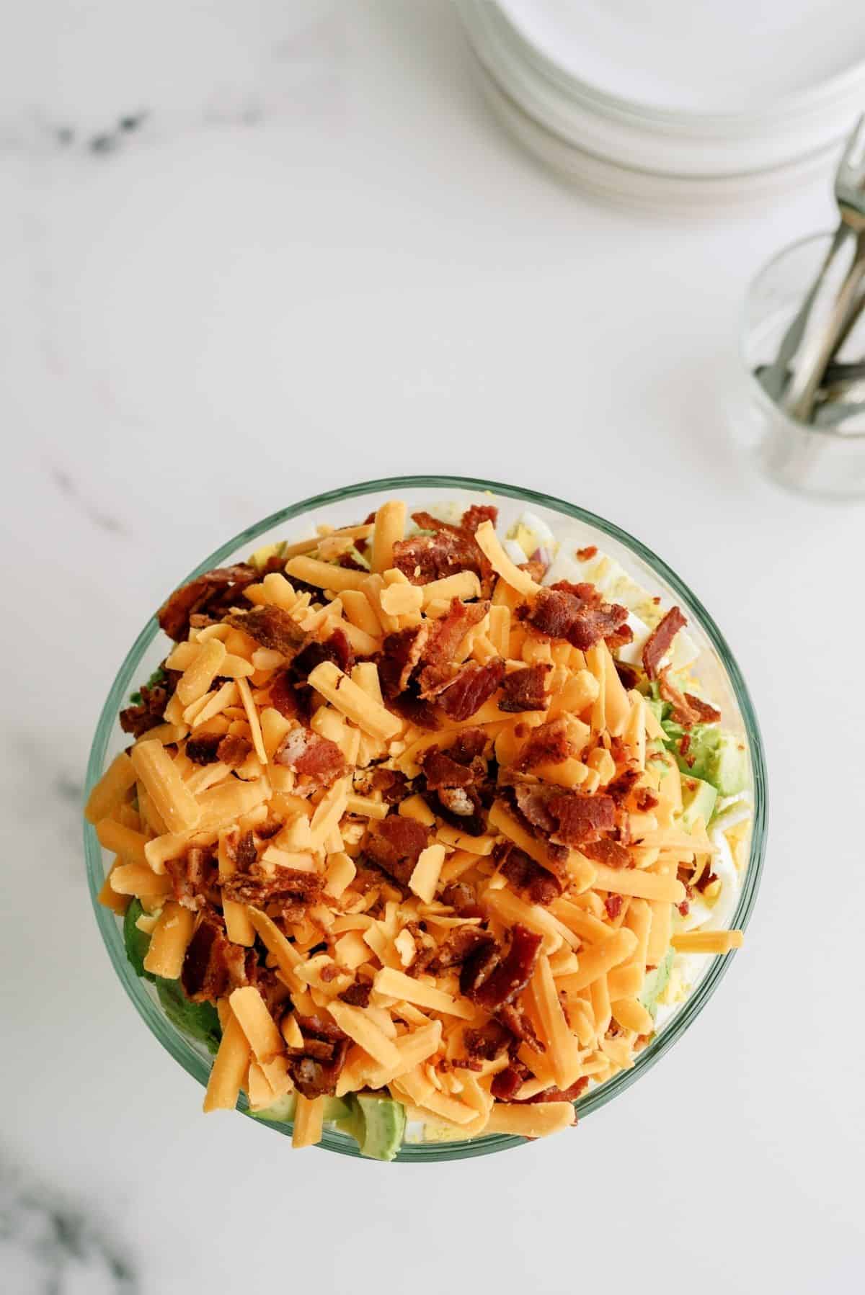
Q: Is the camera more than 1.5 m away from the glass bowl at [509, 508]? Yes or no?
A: No.
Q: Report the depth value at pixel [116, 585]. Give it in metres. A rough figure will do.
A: 0.71 m.
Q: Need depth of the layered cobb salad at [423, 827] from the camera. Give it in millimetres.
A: 545 mm.
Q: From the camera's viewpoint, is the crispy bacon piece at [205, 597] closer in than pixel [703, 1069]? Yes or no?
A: Yes.
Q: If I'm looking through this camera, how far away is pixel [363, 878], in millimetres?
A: 545 mm.
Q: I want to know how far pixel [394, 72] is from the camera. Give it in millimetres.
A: 742 mm.
